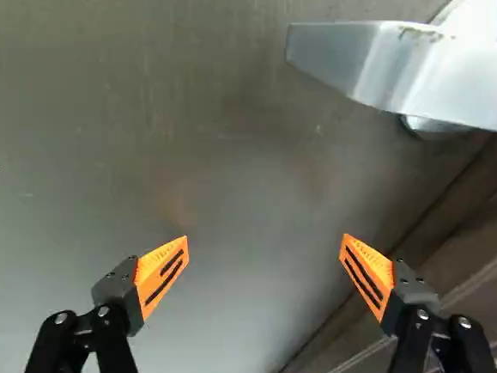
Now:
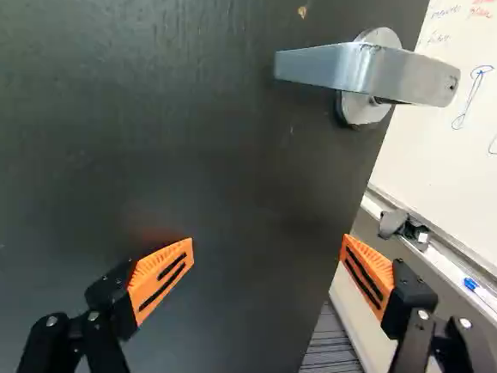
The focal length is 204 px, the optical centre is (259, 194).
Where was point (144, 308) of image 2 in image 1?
on the gripper
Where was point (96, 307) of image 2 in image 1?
on the gripper
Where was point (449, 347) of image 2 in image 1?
on the gripper
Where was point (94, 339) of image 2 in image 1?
on the gripper
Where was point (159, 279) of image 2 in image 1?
on the gripper
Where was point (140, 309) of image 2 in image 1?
on the gripper
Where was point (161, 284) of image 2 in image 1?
on the gripper
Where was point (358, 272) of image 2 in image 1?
on the gripper
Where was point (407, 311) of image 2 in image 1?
on the gripper
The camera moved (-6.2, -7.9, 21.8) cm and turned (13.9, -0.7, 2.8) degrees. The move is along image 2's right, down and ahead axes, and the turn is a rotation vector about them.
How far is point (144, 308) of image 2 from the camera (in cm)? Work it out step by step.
Match in image 1: it moves with the camera, so can't triangulate
Estimated depth ~ 12.5 cm
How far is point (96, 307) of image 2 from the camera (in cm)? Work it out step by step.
Match in image 1: it moves with the camera, so can't triangulate
Estimated depth ~ 10.0 cm
